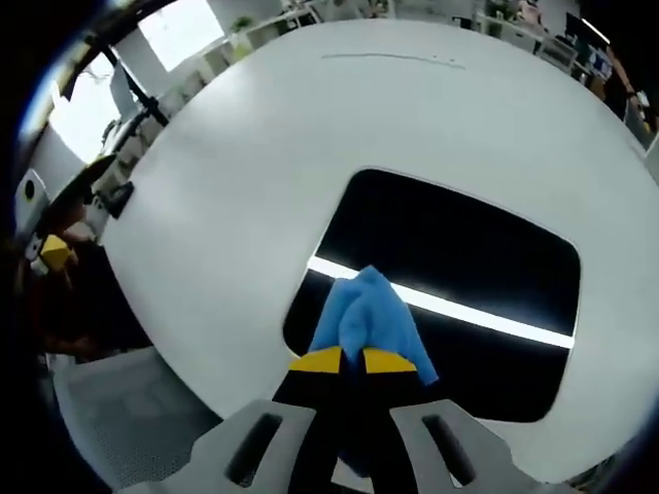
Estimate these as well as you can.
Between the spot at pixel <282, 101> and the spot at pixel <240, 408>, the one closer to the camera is the spot at pixel <240, 408>.
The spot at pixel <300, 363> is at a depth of nine centimetres.
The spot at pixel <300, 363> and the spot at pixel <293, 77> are forty-four centimetres apart.
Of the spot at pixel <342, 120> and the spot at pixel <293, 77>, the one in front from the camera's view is the spot at pixel <342, 120>.
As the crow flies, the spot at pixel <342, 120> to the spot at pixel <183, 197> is twenty-three centimetres.
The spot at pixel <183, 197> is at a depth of twenty-three centimetres.
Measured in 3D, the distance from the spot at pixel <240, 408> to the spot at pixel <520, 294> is twenty-four centimetres.
